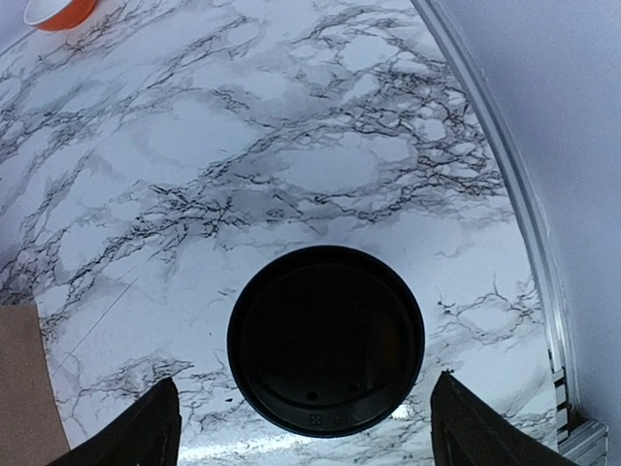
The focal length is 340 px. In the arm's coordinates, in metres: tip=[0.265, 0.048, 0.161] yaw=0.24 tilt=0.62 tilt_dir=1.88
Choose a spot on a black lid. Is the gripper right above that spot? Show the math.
Black lid: at (326, 334)
Where the gripper would land: (309, 370)
Gap right in the picture ≈ 0.007 m
Gap up in the picture ≈ 0.015 m
Picture right, in the arm's axes = (cos(yaw), sin(yaw)) = (cos(0.24), sin(0.24)) = (0.971, 0.238)
Picture up, in the arm's axes = (-sin(yaw), cos(yaw)) = (-0.238, 0.971)
Move = gap right × picture right + gap up × picture up = 0.007 × (0.971, 0.238) + 0.015 × (-0.238, 0.971) = (0.003, 0.016) m
Goal = tip + move = (0.265, 0.048) + (0.003, 0.016) = (0.268, 0.064) m
Distance to move = √(0.003² + 0.016²) = 0.016 m
Lined up (within 0.02 m)? 0.016 < 0.02, so yes
